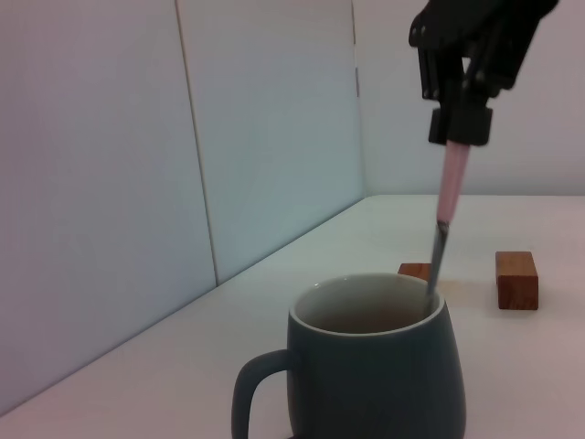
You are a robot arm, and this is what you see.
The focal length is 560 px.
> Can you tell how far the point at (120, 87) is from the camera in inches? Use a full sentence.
The point at (120, 87) appears at a camera distance of 18.0 in.
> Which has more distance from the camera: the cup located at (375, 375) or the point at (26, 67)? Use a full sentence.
Comparing how far the point at (26, 67) and the cup located at (375, 375) are from the camera, the farther is the point at (26, 67).
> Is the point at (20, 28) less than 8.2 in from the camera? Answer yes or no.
No.
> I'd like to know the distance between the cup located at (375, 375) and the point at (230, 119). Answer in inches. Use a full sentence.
The cup located at (375, 375) and the point at (230, 119) sit about 15.3 in from each other.
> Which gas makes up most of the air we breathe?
Nitrogen
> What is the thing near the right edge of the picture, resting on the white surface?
A brown wooden block
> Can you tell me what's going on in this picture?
A dark gripper holds a thin pink and grey utensil at the rim of a dark grey-blue mug on a white surface, with brown blocks behind it.
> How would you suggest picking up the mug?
By its handle, keeping it upright
